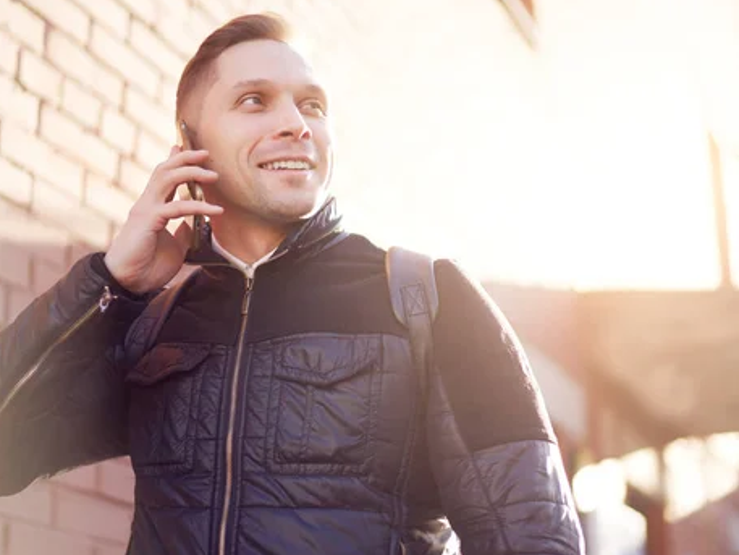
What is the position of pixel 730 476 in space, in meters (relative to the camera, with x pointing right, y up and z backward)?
(4.62, -2.55, -14.86)

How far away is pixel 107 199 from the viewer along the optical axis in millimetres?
3619

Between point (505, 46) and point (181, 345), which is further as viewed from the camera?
point (505, 46)

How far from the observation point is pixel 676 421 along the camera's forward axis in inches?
415

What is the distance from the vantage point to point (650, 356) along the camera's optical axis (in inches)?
353

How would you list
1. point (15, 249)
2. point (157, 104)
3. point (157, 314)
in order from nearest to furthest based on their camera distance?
point (157, 314)
point (15, 249)
point (157, 104)

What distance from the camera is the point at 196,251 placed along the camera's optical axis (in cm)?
256

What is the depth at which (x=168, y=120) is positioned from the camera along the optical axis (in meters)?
3.98

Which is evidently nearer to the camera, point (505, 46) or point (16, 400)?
point (16, 400)

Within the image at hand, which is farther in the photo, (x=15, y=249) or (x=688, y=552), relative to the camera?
(x=688, y=552)

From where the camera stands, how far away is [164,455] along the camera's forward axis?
2.35 metres

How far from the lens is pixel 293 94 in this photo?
267 cm

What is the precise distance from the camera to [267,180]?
254 centimetres

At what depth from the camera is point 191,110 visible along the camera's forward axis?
110 inches

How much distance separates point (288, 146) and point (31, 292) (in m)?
1.07

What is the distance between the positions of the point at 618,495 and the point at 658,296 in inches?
71.8

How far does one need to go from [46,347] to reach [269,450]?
51 centimetres

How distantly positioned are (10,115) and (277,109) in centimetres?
98

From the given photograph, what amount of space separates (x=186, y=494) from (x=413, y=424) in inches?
18.3

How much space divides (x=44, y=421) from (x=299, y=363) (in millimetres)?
592

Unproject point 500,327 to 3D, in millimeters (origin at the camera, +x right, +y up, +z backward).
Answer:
(265, -101, -2346)

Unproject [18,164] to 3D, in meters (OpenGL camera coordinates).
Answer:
(-0.98, 0.31, -3.24)

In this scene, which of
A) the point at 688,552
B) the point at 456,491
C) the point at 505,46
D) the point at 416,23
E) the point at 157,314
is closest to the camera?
the point at 456,491
